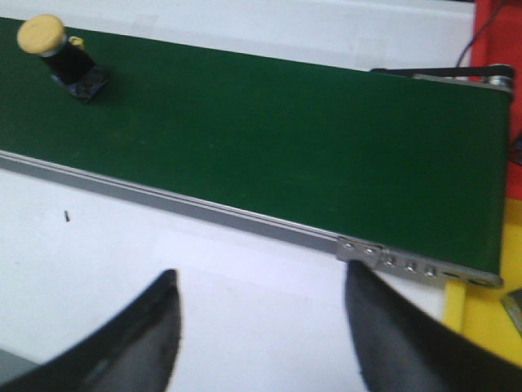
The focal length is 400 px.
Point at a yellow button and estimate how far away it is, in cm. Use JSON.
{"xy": [41, 33], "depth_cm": 33.0}
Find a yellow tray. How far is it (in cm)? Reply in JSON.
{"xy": [475, 314], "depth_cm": 32.6}
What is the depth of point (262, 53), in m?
0.462
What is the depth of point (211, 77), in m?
0.373
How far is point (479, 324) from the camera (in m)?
0.323
